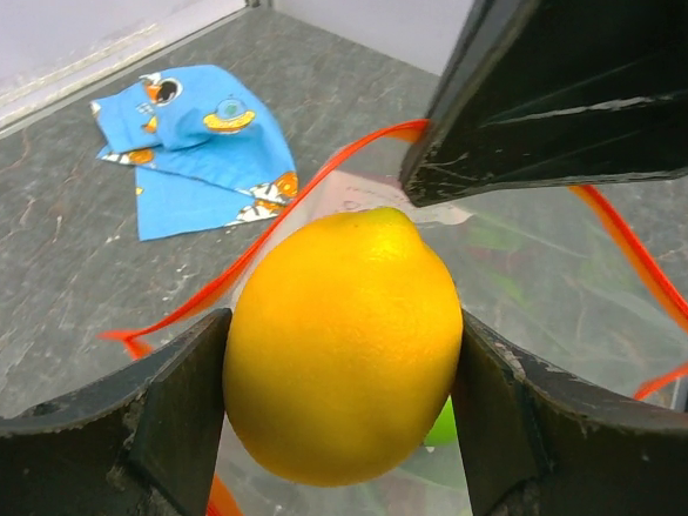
- depth to the spot at pixel (666, 390): 37.7 cm
- nearer of the spot at pixel (364, 230) and the spot at pixel (248, 129): the spot at pixel (364, 230)
- the spot at pixel (324, 249) depth: 11.2 cm
- the spot at pixel (250, 297) depth value: 11.6 cm
- the spot at pixel (238, 240) depth value: 44.3 cm
- depth of the spot at pixel (362, 383): 10.2 cm
- distance between the spot at pixel (248, 129) and the spot at pixel (364, 230): 41.0 cm
